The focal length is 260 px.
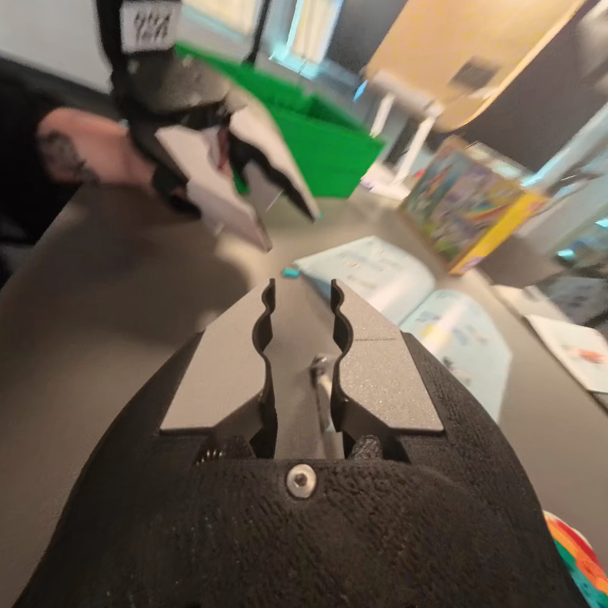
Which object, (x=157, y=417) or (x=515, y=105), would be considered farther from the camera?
(x=515, y=105)

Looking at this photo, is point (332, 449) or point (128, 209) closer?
point (332, 449)

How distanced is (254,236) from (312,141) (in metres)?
0.23

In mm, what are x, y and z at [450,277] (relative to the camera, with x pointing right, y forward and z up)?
(237, 413, 42)

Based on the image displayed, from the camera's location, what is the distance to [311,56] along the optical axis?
2.24 meters

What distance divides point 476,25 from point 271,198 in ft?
1.86

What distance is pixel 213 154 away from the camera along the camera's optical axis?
208 millimetres

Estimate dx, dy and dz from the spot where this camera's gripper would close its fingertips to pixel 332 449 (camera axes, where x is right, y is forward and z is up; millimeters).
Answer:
(19, 11, -107)

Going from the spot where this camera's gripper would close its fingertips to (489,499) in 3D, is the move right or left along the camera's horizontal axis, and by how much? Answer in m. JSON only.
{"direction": "right", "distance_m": 0.037}

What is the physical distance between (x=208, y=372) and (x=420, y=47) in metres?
0.75

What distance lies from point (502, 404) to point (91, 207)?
429 mm

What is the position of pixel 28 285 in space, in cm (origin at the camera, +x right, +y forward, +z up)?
(-17.5, 16.2, 1.2)

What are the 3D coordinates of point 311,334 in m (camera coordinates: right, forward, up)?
(0.007, 0.223, -0.027)

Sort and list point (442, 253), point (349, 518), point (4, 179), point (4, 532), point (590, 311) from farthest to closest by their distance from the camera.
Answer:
1. point (590, 311)
2. point (442, 253)
3. point (4, 179)
4. point (4, 532)
5. point (349, 518)

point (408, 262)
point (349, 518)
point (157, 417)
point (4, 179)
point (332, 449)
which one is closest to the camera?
point (349, 518)

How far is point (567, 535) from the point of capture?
174 mm

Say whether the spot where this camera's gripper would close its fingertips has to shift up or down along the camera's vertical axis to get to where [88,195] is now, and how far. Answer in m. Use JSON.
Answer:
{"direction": "up", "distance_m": 0.087}

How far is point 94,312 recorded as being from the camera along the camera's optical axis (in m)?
0.17

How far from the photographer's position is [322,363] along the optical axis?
0.19 m

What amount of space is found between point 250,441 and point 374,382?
4.23 inches

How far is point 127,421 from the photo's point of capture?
65mm

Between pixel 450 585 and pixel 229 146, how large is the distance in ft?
0.82

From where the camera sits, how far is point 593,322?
1871mm

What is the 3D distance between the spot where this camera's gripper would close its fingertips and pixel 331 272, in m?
0.13

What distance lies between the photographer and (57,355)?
0.14 metres

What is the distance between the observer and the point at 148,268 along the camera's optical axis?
20.6cm

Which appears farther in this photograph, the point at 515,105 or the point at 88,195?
the point at 515,105
